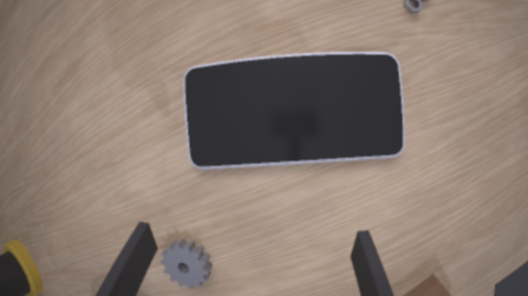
The horizontal offset in the image from the tool tip to the point at (220, 199) is 1.2 inches left.
To reach the phone, the hand has to go right.
Measured left/right from the fingertips, the gear sits 2.1 inches left.
